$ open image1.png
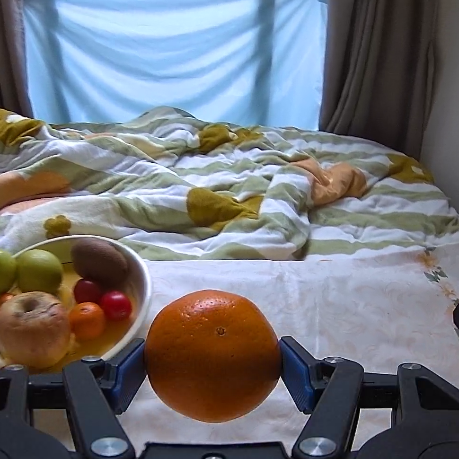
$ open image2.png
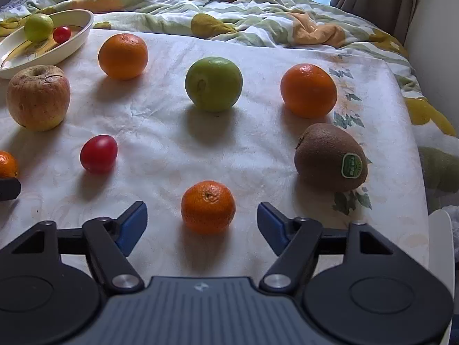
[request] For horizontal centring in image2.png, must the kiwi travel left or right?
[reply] left
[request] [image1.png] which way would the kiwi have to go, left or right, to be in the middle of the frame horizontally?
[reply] right
